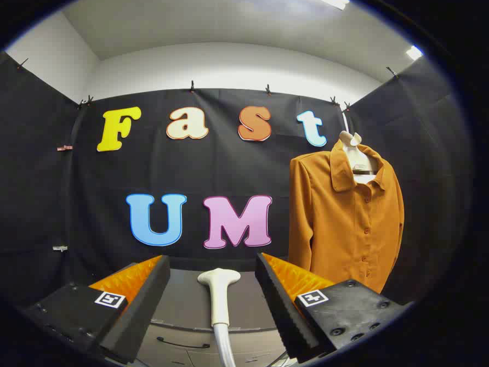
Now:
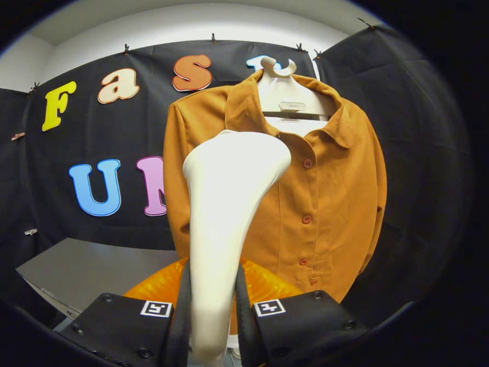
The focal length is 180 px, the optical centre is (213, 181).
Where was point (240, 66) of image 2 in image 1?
[292, 121]
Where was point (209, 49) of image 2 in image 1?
[266, 100]
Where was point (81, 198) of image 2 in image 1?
[136, 227]
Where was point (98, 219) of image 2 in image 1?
[151, 248]
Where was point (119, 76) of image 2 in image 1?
[188, 114]
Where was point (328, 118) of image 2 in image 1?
[375, 172]
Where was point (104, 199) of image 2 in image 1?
[164, 230]
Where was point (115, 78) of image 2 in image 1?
[184, 115]
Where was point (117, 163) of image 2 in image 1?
[183, 198]
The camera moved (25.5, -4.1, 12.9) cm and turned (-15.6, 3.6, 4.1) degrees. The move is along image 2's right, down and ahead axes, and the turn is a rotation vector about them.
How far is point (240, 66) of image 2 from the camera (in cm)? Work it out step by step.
Same point in image 1: (292, 121)
Lens distortion: too large to triangulate
Depth by eye ≈ 77.3 cm
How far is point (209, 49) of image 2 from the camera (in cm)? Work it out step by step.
Same point in image 1: (266, 100)
Lens distortion: too large to triangulate
Depth by eye ≈ 73.7 cm
